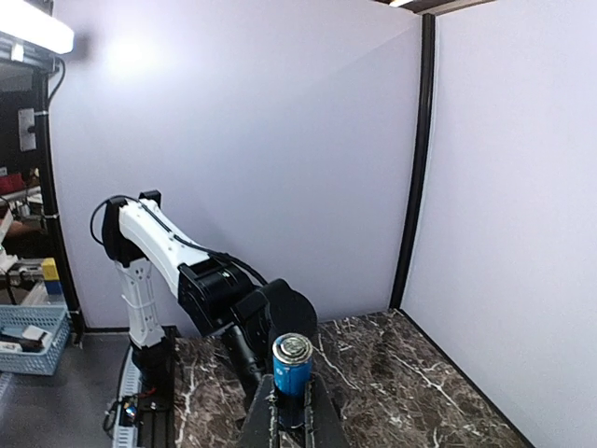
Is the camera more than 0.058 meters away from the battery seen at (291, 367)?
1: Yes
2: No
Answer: 1
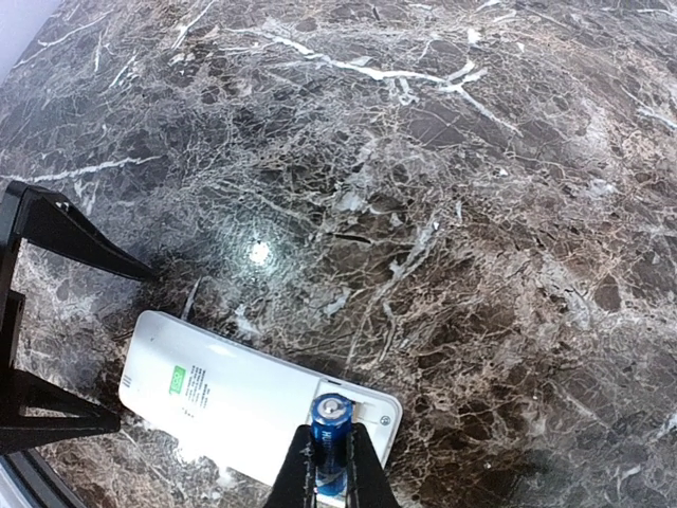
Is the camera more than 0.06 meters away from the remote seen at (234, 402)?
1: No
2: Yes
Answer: 2
